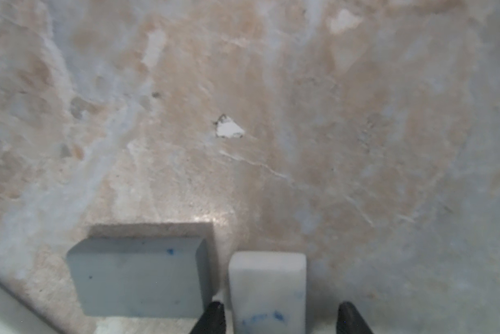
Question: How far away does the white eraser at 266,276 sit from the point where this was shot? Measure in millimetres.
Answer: About 88 mm

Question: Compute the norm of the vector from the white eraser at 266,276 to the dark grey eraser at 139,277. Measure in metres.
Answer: About 0.042 m

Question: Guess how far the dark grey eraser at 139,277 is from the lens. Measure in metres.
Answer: About 0.090 m

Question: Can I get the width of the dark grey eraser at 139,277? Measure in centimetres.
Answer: About 2.5 cm

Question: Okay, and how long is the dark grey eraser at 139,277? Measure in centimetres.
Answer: About 4.5 cm

